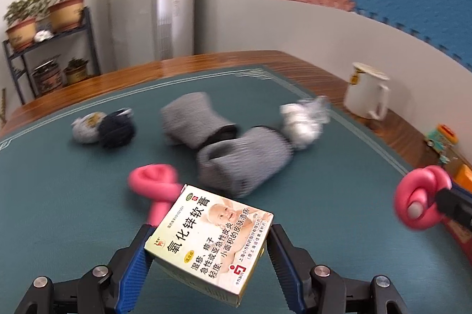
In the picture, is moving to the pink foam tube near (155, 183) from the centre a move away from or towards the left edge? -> towards
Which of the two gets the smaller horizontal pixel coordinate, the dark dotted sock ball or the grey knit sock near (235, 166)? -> the dark dotted sock ball
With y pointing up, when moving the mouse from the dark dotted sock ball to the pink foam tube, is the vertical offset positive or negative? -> negative
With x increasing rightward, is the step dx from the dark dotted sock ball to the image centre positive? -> yes
